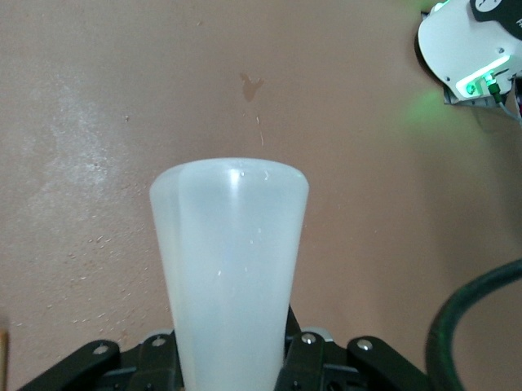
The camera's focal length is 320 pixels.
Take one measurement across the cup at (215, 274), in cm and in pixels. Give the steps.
Actual size: about 4.8 cm
Edge pixels: (165, 274), (293, 274)
Size in pixels = 293 - 165 = 128 px
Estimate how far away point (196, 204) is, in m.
0.11
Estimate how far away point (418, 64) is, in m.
0.54
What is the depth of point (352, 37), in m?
0.49
